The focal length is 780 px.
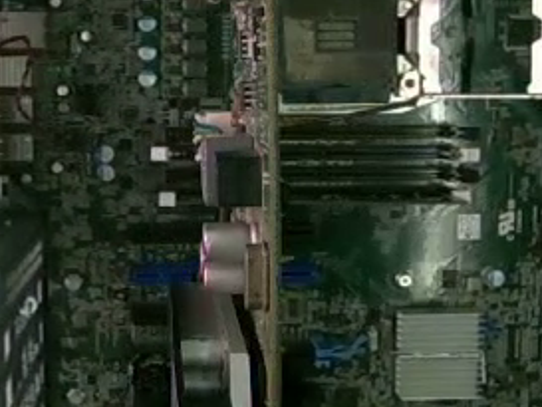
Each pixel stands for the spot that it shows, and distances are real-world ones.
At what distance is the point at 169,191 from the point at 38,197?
0.066 m

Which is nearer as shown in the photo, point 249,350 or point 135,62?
point 249,350

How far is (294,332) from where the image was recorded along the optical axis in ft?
1.309

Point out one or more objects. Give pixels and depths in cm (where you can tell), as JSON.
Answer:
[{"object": "gpu", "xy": [255, 163]}, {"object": "open socket", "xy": [342, 34], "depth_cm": 38.0}]

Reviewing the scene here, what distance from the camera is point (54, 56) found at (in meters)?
0.365

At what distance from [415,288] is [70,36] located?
0.211m

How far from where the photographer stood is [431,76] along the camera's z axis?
14.87 inches

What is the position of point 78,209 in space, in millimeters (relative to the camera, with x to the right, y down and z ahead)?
(-95, 3, 377)

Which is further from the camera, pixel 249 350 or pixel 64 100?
pixel 64 100

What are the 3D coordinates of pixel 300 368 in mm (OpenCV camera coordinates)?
(14, 82, 400)

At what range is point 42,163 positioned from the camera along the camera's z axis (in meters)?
0.371

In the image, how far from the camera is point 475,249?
404 millimetres

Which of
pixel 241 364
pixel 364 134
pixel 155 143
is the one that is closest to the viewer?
pixel 241 364

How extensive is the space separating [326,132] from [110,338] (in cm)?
14.8

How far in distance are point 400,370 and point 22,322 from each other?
7.37 inches

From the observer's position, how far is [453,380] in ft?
1.336

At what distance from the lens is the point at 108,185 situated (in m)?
0.377

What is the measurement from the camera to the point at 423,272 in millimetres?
402
